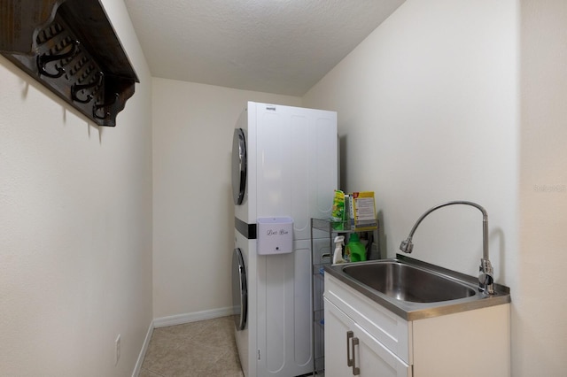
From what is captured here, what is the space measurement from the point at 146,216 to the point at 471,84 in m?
2.55

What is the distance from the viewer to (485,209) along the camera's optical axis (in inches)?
43.7

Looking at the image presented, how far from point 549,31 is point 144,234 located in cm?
282

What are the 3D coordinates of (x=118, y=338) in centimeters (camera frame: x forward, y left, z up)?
(143, 95, -86)

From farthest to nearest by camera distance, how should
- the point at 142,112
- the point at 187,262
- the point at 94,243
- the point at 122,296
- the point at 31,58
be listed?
the point at 187,262 → the point at 142,112 → the point at 122,296 → the point at 94,243 → the point at 31,58

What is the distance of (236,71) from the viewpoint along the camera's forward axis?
2.48 m

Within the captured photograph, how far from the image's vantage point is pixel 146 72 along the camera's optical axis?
91.2 inches

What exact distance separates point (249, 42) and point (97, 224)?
5.58 ft

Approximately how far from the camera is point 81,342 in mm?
985

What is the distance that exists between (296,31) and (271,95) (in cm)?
119

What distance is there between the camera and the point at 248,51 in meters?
2.14

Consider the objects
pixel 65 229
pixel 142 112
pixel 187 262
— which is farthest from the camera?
pixel 187 262

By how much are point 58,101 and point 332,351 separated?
169 cm

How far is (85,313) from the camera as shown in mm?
1021

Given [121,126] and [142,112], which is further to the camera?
[142,112]

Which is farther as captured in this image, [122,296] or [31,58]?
[122,296]

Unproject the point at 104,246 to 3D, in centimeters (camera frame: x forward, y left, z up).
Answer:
(126, 90, -29)

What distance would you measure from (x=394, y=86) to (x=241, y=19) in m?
1.16

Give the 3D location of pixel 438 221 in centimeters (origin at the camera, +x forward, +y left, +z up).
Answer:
(136, -85, -18)

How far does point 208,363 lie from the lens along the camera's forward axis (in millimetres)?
2031

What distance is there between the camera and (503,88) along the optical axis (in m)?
1.07

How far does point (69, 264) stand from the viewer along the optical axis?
0.91m

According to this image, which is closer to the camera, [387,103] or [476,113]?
[476,113]
